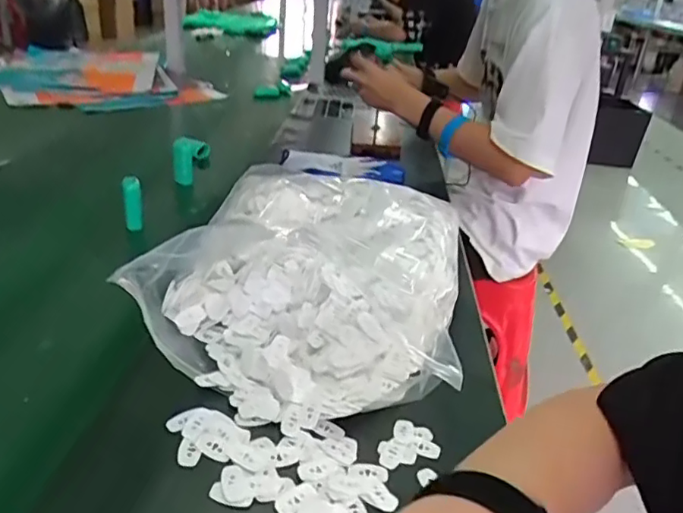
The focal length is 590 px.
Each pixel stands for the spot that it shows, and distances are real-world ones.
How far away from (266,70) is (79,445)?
196.0cm

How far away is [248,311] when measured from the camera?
23.19 inches

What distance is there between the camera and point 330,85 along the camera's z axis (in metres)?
1.847

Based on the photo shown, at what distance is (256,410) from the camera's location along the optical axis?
1.606ft

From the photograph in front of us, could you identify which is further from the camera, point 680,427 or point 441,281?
point 441,281

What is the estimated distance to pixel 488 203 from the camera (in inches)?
45.81

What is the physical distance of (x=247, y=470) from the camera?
1.427 ft

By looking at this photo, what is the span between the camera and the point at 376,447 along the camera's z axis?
47.7 cm

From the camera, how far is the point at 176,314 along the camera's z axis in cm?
59.5

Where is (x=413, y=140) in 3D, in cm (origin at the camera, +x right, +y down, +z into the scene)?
(14.0, -22.8, 114.8)

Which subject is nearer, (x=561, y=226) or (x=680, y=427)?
(x=680, y=427)

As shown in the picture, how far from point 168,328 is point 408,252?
0.903 ft

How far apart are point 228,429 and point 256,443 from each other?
0.084 ft

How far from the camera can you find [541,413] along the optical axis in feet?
1.114

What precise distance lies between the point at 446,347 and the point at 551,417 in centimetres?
21.3

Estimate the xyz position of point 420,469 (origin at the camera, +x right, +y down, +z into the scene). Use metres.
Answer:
(0.062, 0.168, 0.463)

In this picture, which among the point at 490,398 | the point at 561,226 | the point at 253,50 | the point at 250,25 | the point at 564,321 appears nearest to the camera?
the point at 490,398

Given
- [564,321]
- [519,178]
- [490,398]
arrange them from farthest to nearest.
[564,321] > [519,178] > [490,398]

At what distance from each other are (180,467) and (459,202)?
0.922 metres

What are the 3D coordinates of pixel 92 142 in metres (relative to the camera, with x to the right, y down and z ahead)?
(-0.495, -0.227, 1.165)

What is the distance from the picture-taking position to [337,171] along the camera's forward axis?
1035 mm

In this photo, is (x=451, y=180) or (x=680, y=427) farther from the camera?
(x=451, y=180)

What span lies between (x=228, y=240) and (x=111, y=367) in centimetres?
21.8
